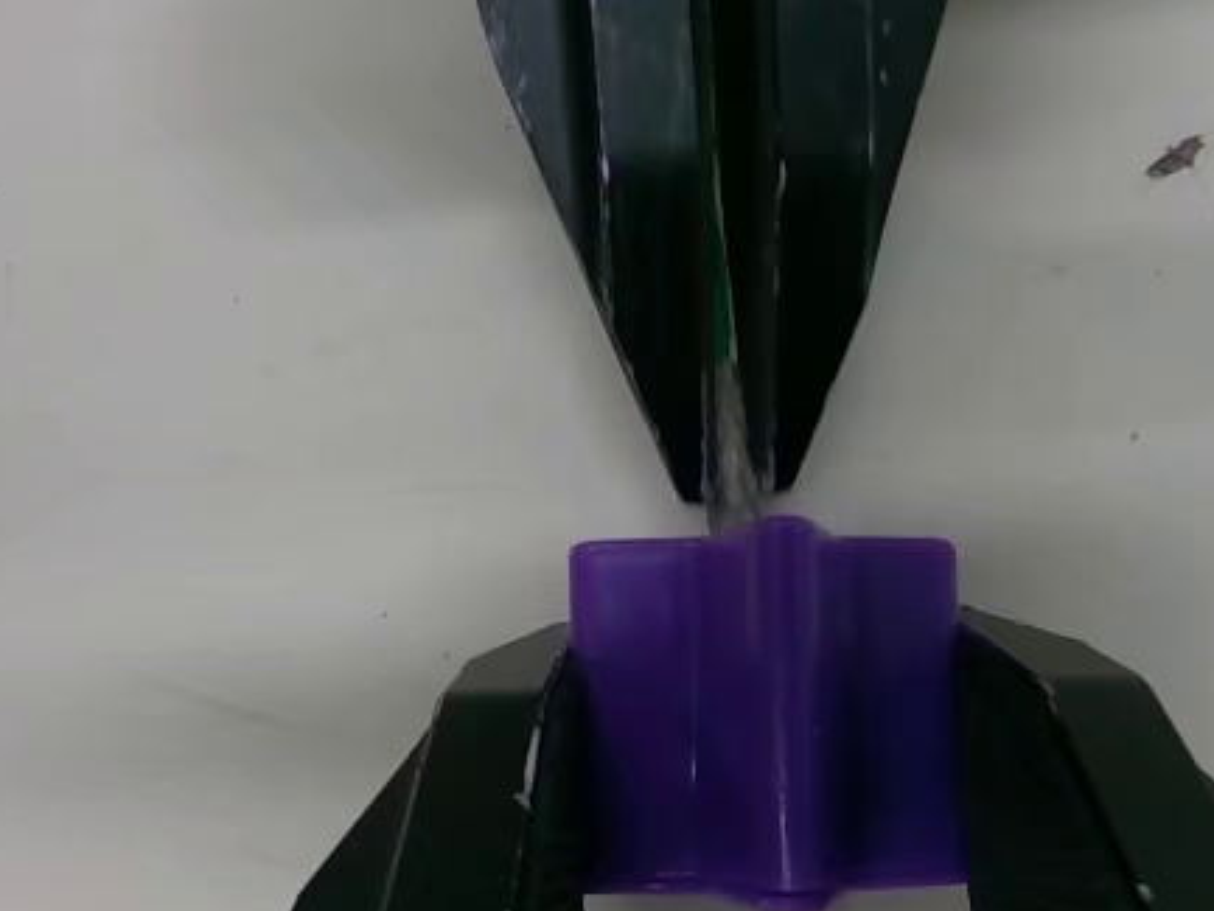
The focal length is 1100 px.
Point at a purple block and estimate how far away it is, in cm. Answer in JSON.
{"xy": [764, 662], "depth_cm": 8.1}
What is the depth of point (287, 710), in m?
0.105
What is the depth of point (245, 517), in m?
0.108
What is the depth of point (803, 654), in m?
0.080
